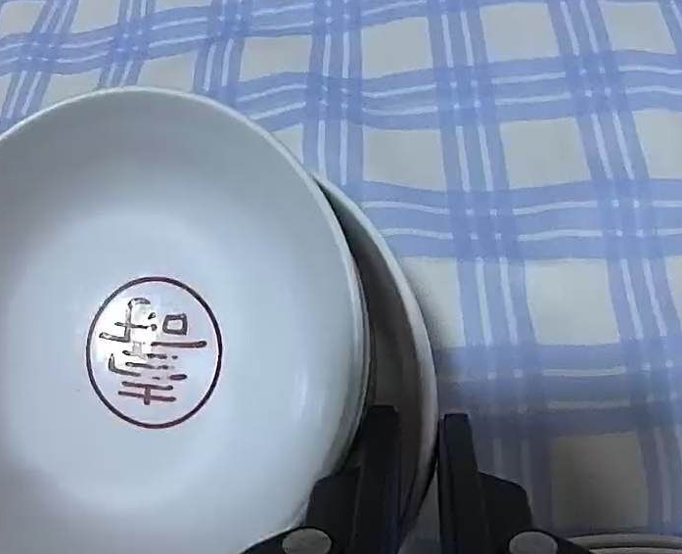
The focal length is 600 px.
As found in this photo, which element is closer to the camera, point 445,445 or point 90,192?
point 445,445

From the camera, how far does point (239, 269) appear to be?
5.93 inches

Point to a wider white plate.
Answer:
(408, 309)

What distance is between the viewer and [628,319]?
175 millimetres

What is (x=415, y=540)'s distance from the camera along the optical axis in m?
0.155

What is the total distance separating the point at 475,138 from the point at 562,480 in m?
0.121

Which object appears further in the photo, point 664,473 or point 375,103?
point 375,103

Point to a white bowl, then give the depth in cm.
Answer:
(124,309), 15.8 cm

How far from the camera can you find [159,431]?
0.150 meters

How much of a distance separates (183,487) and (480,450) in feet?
0.276

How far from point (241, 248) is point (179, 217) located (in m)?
0.020

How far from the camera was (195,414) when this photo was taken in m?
0.151

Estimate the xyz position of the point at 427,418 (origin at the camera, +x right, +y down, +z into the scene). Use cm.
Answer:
(1.8, 2.9, 12.2)

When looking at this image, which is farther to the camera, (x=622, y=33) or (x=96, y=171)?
(x=622, y=33)

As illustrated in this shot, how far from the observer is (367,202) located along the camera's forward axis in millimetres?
204

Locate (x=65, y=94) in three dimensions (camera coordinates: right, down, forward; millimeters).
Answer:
(-131, -83, 252)

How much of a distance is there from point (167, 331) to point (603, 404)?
126 mm

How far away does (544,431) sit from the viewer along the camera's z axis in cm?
16.5

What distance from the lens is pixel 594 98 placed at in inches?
8.07
